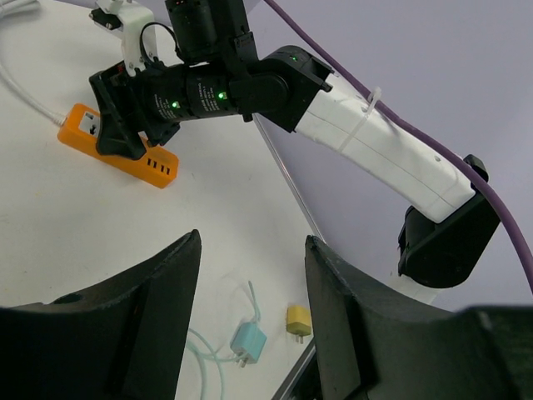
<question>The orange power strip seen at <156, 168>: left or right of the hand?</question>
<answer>Left, no doubt.</answer>
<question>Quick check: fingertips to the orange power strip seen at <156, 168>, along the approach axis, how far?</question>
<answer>Roughly 255 mm.</answer>
